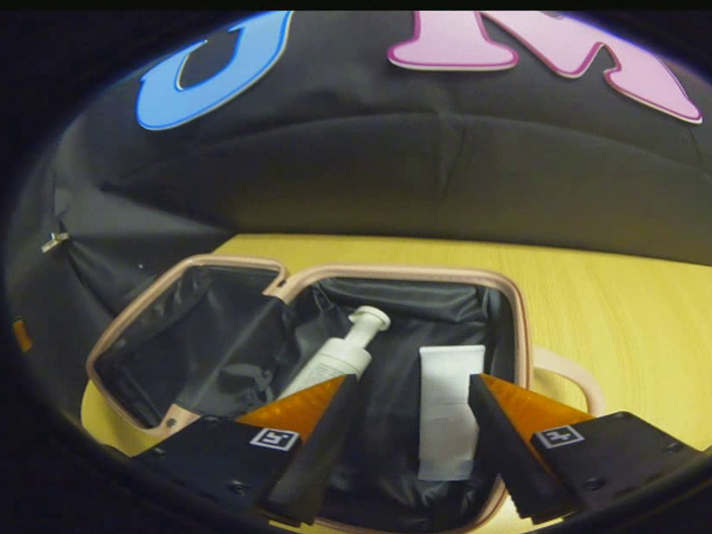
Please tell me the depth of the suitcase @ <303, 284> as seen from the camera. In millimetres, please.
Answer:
306
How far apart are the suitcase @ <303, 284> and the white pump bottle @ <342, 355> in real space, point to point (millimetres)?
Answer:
113
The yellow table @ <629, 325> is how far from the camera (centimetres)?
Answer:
19.3
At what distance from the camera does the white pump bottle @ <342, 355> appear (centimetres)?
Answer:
22.4
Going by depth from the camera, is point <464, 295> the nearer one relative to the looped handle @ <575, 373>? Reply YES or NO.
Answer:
NO
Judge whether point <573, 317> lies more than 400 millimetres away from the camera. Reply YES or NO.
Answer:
NO
